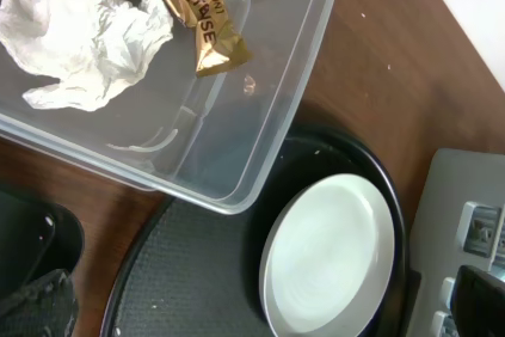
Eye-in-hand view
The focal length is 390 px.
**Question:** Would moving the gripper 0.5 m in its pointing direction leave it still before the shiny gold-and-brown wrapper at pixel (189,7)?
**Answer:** No

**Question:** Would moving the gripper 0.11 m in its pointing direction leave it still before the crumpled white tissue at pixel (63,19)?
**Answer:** Yes

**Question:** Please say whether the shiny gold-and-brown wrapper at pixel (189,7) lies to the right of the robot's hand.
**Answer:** No

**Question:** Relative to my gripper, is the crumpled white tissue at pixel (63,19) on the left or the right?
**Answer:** Left

